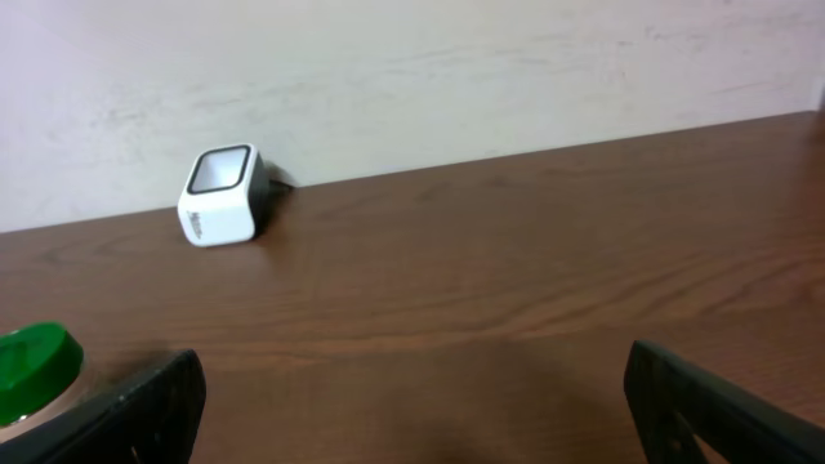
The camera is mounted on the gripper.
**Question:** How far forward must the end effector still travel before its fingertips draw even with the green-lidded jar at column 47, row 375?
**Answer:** I'd say 11.3 cm.

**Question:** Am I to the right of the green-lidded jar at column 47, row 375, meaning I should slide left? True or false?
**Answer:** True.

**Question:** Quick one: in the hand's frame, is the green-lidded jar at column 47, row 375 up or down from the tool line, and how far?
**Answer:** Move 10.8 cm down.

